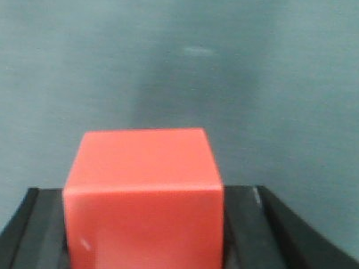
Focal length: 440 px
Seen from the camera, which is farther off, point (157,66) or the magnetic block at (143,210)?
Point (157,66).

How far is point (101,33) located from the magnetic block at (143,210), in millimetres?
159 mm.

Range to point (101,33), in millimetres?
234 mm.

